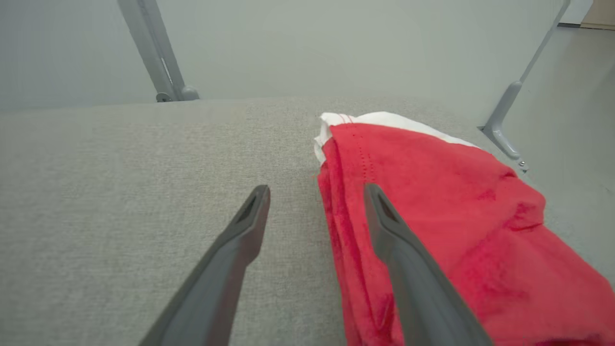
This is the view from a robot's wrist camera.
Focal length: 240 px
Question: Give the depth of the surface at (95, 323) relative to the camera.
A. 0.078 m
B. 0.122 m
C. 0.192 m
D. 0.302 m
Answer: B

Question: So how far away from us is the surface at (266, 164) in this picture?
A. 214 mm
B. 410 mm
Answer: A

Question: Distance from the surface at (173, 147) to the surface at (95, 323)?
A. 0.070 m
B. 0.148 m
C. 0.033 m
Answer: B

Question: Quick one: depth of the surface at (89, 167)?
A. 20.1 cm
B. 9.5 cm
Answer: A

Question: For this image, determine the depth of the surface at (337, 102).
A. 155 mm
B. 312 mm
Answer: B

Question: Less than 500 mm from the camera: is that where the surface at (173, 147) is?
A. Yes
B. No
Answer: A

